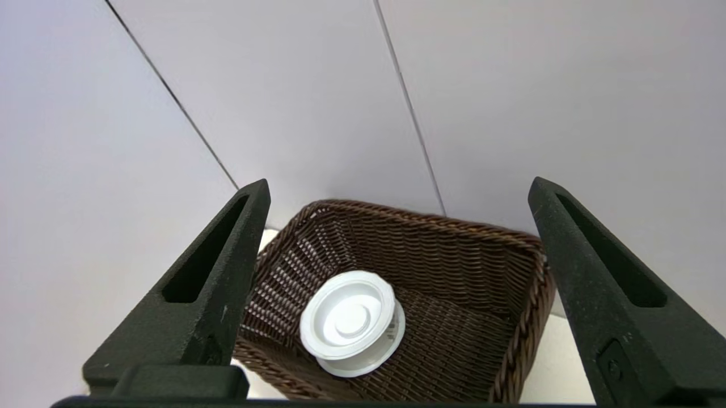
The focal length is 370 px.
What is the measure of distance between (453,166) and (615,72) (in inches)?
5.31

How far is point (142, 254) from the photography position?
52.9 cm

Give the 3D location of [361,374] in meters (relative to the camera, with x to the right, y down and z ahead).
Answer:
(-0.005, 0.165, 0.359)

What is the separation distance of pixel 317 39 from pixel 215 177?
364 mm

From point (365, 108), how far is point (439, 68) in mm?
89

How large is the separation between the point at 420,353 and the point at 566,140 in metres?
0.24

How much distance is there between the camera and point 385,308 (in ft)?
1.21

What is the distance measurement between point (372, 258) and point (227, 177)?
309mm

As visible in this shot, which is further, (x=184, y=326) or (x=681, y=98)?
(x=681, y=98)

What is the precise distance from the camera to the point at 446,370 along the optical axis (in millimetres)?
342

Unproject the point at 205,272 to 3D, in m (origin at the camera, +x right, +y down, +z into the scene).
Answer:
(-0.040, 0.016, 0.090)

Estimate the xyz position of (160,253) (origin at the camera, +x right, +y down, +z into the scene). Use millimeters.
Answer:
(-307, 70, 547)

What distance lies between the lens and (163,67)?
1.637 ft

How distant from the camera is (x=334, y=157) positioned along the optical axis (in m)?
0.41

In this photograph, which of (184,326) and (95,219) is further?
(95,219)

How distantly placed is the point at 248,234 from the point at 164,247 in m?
0.53

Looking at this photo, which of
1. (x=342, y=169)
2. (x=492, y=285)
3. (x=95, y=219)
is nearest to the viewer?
(x=492, y=285)

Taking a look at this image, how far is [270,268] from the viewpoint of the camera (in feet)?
1.37

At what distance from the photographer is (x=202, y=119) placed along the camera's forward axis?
1.753ft

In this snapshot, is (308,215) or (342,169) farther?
(308,215)

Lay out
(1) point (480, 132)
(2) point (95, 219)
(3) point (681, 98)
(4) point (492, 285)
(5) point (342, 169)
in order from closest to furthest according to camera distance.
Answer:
1. (3) point (681, 98)
2. (1) point (480, 132)
3. (4) point (492, 285)
4. (5) point (342, 169)
5. (2) point (95, 219)

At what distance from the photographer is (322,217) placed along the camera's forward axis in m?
0.46

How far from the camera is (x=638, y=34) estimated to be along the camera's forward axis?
17.8cm
